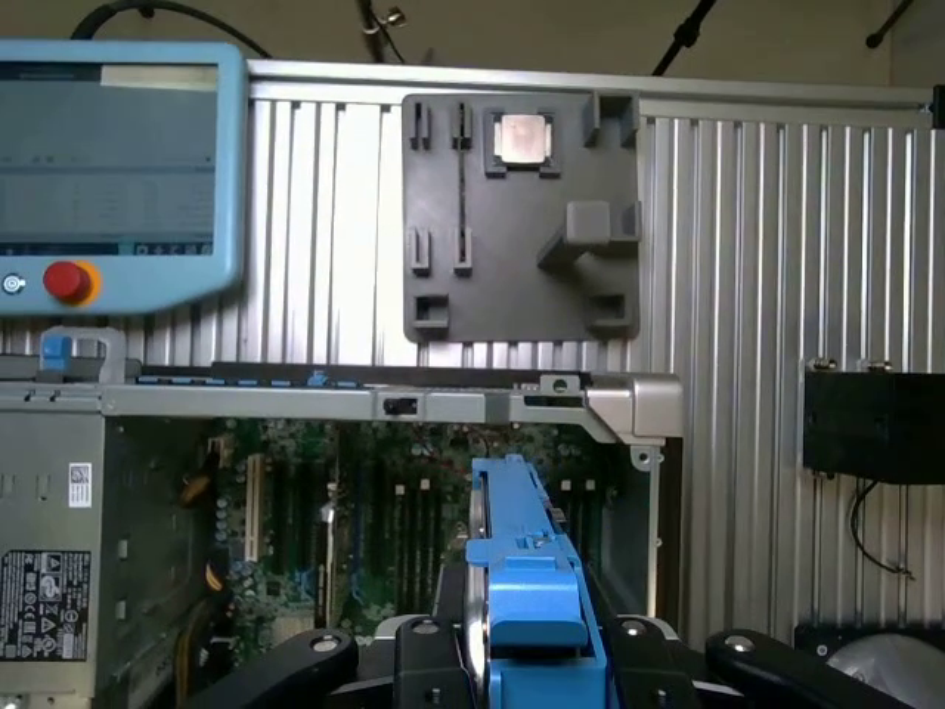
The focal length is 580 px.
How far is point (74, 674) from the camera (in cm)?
33.4
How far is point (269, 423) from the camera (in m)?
0.486
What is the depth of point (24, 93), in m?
0.474
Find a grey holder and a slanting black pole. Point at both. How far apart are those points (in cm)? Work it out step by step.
Grey holder: at (523, 207), depth ~ 51.0 cm
Slanting black pole: at (687, 33), depth ~ 92.2 cm
Offset across the image ~ 49.3 cm
Depth offset = 92.2 - 51.0 = 41.2 cm
Total distance = sqrt(offset across the image**2 + depth offset**2) = sqrt(49.3**2 + 41.2**2) = 64.2 cm
